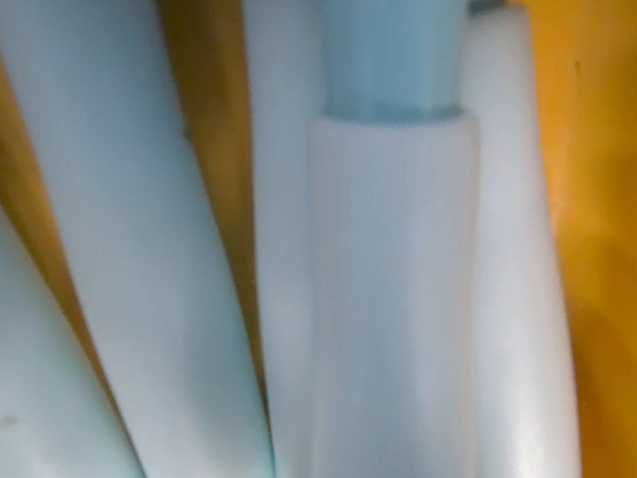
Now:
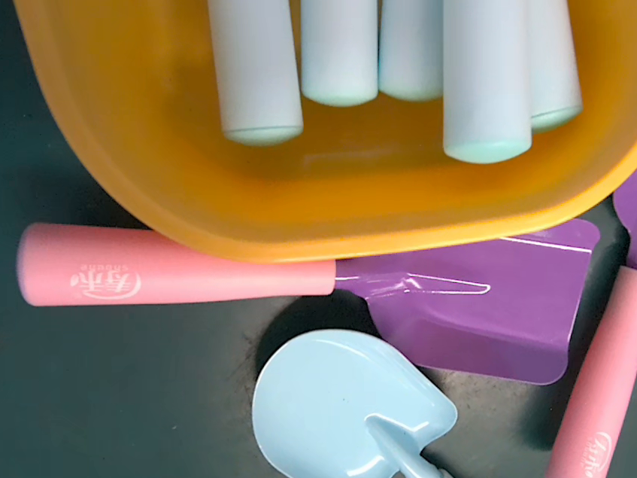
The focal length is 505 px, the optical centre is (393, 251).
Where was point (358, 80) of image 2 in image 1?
out of view
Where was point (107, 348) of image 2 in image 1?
out of view
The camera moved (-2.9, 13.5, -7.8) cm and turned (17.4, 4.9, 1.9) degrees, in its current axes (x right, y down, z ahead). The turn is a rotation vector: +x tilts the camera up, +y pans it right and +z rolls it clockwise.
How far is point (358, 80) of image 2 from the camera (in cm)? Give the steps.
Same point in image 1: out of view, so can't triangulate
Depth by eye ≈ 16.1 cm
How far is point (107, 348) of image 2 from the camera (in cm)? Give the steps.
Same point in image 1: out of view, so can't triangulate
Depth by eye ≈ 20.4 cm
